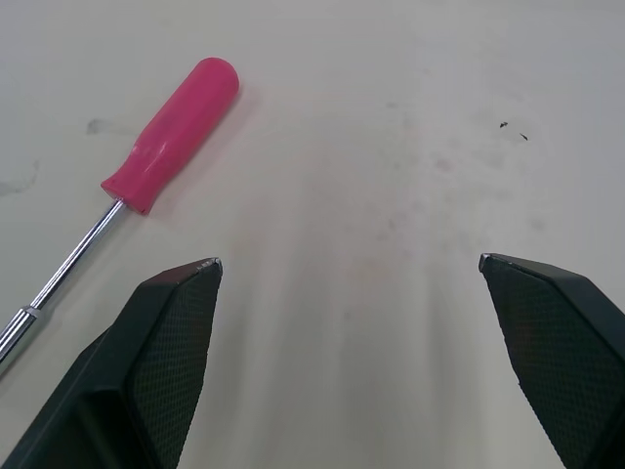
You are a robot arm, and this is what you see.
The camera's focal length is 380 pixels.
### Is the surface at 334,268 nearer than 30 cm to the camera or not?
Yes

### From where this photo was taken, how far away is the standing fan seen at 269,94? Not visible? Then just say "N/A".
N/A

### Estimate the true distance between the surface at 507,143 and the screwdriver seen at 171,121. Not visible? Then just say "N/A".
16.3 cm

